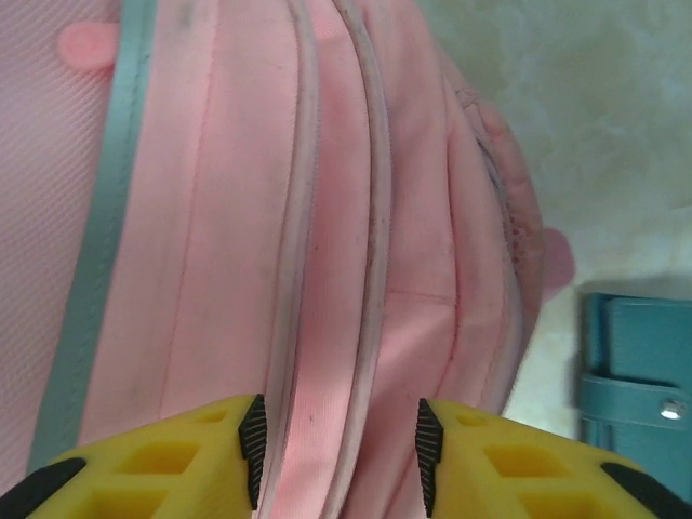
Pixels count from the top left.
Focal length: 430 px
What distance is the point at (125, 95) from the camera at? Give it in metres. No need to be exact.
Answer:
0.12 m.
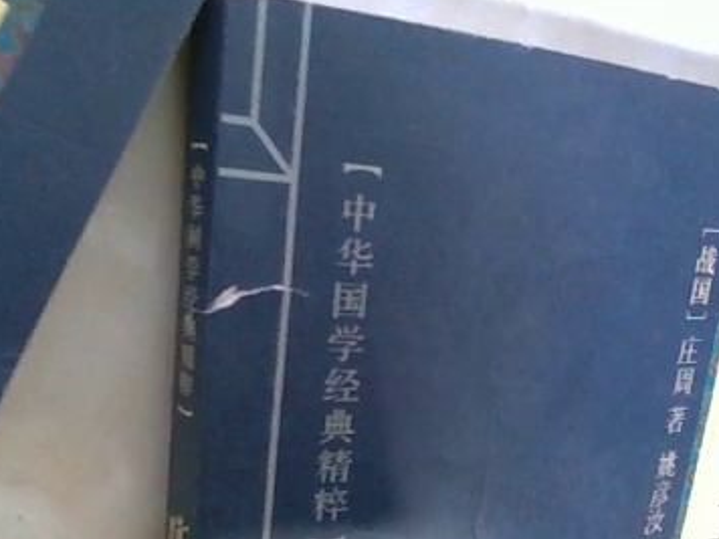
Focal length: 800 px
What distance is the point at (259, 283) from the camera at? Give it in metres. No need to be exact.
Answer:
0.09 m.
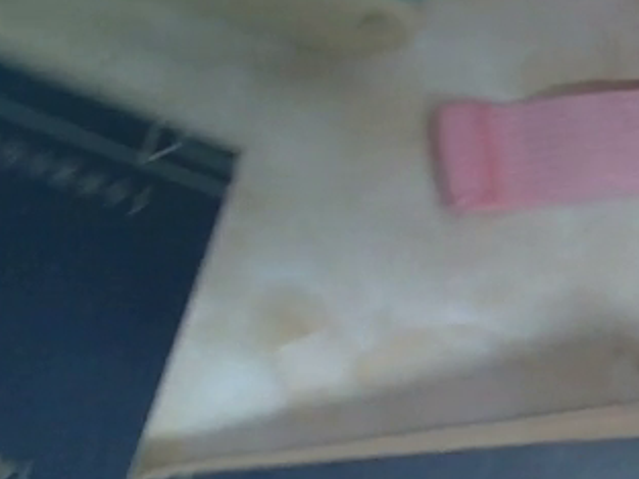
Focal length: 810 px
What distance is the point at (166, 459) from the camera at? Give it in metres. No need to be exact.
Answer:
0.18 m.
